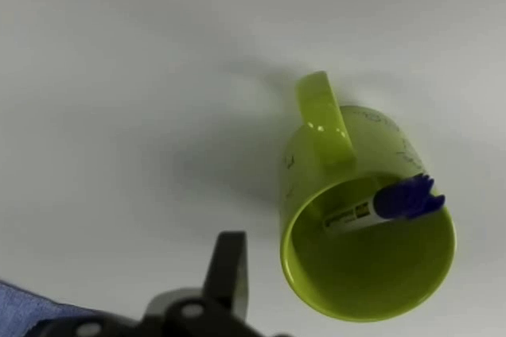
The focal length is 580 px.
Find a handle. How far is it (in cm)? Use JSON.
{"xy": [317, 102], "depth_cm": 27.4}
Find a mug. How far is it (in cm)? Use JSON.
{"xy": [367, 273], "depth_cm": 33.5}
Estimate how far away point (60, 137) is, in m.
0.358
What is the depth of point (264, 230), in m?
0.395
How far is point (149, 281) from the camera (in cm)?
41.2
